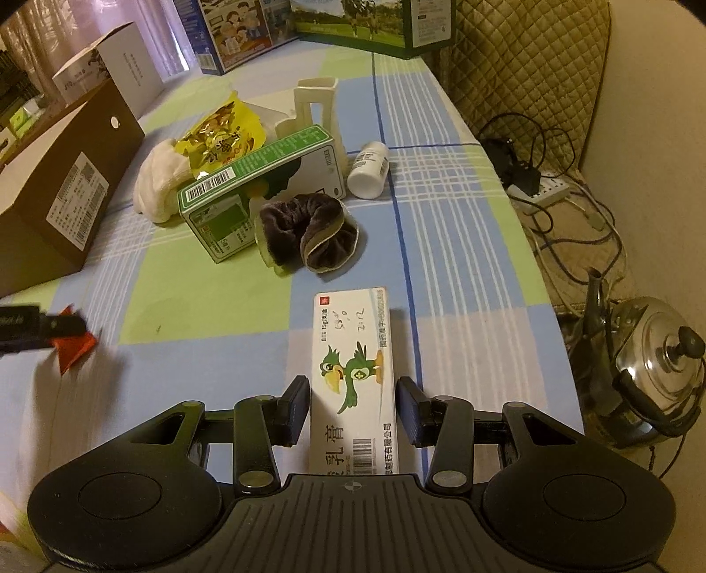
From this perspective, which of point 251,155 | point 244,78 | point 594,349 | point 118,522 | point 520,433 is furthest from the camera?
point 244,78

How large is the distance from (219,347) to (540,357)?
202 millimetres

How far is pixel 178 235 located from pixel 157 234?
2.9 cm

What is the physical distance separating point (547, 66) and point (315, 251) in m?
0.691

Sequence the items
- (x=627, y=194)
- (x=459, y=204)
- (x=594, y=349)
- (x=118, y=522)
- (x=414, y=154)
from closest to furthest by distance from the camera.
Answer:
(x=118, y=522), (x=459, y=204), (x=414, y=154), (x=594, y=349), (x=627, y=194)

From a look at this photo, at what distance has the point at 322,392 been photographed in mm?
133

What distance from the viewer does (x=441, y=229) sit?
22.6 centimetres

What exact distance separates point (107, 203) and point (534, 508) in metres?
0.458

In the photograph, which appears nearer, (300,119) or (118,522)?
(118,522)

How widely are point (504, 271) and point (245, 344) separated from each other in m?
0.176

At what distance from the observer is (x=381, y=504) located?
0.168 ft

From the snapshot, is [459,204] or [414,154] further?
[414,154]

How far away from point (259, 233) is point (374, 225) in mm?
83

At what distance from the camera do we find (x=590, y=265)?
54.6 cm

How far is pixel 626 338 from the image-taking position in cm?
31.8

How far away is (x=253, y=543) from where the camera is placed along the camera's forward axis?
4.0cm

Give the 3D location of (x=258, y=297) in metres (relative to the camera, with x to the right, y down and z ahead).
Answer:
(-0.064, -0.005, 0.219)

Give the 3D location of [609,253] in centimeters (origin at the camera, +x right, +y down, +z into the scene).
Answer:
(55.4, -11.2, 55.0)

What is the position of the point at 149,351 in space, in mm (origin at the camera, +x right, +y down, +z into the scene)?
(-151, 34, 210)

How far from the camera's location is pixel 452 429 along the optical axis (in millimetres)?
77

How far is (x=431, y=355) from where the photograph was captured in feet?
0.604

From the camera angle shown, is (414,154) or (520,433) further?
(414,154)

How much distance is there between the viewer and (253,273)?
0.753 ft
